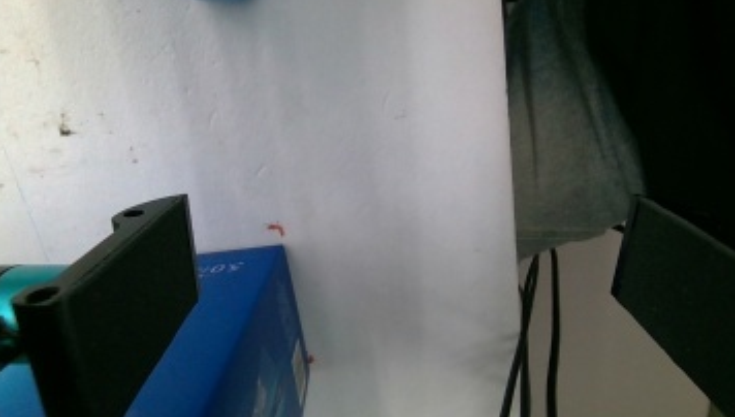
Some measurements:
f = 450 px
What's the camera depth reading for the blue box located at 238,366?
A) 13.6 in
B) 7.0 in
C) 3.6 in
B) 7.0 in
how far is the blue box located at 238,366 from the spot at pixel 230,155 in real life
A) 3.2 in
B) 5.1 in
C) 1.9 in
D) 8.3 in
B) 5.1 in
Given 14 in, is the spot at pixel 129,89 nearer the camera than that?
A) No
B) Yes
B) Yes
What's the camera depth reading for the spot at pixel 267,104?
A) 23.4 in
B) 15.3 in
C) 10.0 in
C) 10.0 in
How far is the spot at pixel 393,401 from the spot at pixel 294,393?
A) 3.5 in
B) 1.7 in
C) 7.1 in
A) 3.5 in
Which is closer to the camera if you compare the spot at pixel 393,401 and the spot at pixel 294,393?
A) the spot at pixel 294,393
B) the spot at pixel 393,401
A) the spot at pixel 294,393
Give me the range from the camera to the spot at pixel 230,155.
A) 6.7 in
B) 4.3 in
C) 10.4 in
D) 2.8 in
C) 10.4 in
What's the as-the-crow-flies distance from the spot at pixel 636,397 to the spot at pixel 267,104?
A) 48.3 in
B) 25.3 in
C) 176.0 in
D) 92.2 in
A) 48.3 in
